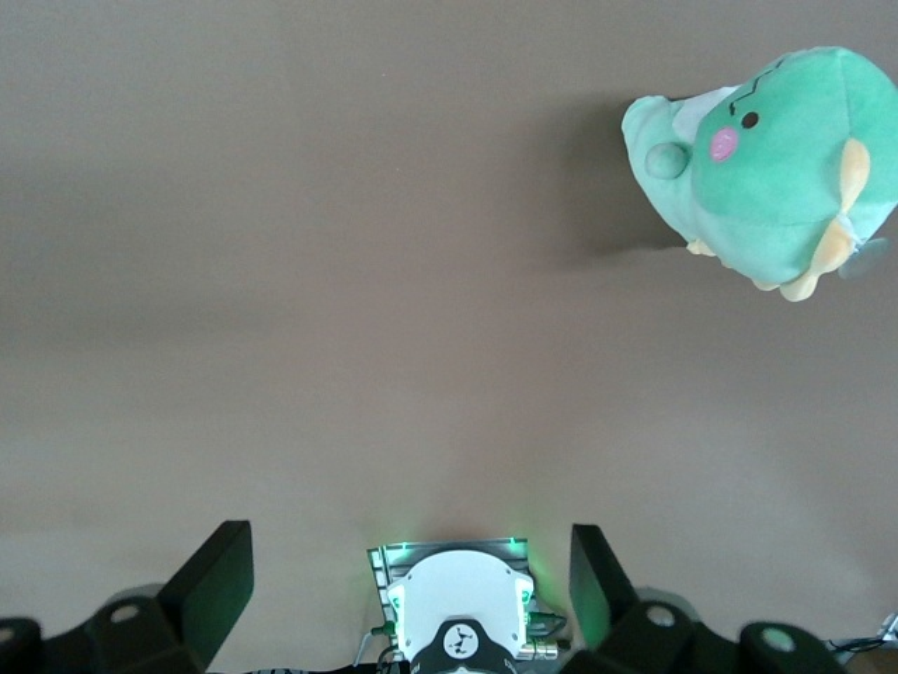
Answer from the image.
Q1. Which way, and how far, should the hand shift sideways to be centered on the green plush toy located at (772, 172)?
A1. right by 0.175 m

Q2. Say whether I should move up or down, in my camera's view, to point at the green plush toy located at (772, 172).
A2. up

